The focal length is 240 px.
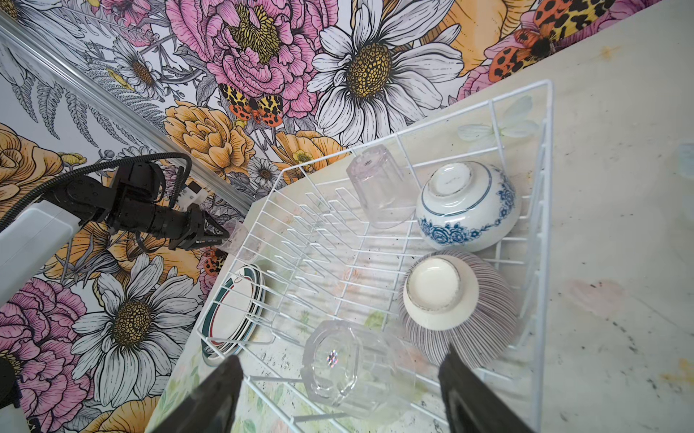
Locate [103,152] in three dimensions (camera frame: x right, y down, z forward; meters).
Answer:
(-0.632, -0.195, 0.651)

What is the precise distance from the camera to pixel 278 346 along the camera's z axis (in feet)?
1.41

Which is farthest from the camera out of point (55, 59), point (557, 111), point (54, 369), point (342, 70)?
point (55, 59)

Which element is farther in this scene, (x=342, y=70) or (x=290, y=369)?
(x=342, y=70)

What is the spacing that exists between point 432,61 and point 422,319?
43.0cm

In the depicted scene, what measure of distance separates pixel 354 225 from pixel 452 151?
0.21 meters

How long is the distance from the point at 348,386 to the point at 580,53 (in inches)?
20.03

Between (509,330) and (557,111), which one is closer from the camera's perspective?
(509,330)

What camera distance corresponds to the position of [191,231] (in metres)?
0.50

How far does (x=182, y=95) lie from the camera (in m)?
0.62

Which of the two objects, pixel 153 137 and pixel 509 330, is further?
pixel 153 137

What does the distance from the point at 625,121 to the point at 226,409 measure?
432 millimetres

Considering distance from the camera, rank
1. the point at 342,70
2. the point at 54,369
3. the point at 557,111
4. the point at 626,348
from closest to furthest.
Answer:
the point at 626,348, the point at 557,111, the point at 342,70, the point at 54,369

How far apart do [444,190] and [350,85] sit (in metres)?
0.35

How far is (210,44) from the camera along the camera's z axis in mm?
502

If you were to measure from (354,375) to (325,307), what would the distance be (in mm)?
211

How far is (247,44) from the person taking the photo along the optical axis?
1.589 ft

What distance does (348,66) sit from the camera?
0.47m

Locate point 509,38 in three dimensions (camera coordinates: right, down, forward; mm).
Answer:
(272, -287, 389)

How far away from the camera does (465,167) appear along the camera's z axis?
267 mm

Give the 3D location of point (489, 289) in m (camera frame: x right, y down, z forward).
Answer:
(0.131, 0.049, 0.213)

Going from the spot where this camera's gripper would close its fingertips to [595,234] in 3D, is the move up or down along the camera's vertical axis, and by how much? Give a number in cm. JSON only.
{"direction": "up", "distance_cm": 4.7}

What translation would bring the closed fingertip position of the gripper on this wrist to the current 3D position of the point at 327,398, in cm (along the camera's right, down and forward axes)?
(-0.9, 8.0, 10.7)

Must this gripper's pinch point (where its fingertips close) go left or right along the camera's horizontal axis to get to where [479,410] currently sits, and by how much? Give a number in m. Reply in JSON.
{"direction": "right", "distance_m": 0.038}

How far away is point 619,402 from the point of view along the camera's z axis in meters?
0.18

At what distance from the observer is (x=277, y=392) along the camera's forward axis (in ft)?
1.25

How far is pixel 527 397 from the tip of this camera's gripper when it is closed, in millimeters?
215
